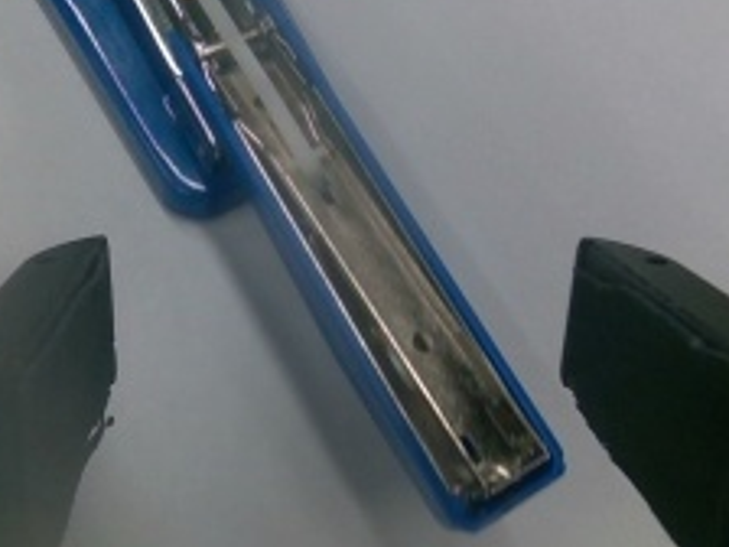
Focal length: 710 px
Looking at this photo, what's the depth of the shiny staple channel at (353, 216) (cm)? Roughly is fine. 14 cm
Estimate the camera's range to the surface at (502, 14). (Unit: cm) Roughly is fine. 21 cm
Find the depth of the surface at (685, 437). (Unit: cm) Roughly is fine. 8 cm
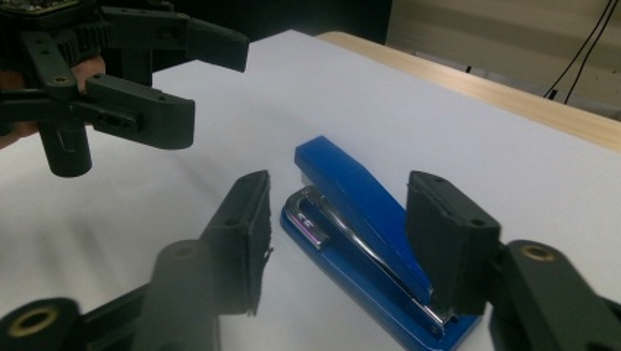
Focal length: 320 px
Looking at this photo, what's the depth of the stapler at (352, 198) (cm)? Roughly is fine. 18 cm
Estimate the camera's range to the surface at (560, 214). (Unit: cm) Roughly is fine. 23 cm
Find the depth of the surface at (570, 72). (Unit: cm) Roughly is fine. 111 cm
